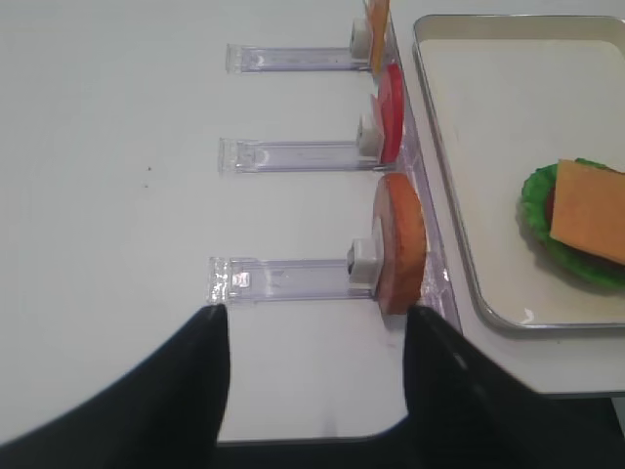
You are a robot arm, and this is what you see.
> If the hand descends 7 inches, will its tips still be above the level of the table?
yes
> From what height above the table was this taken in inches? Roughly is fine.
13 inches
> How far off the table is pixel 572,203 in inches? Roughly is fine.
2 inches
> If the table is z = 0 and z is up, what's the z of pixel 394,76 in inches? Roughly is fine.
3 inches
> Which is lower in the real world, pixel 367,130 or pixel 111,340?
pixel 111,340
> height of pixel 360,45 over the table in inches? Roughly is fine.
1 inch
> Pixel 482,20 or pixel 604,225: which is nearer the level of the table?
pixel 482,20
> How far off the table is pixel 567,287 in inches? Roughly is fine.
0 inches
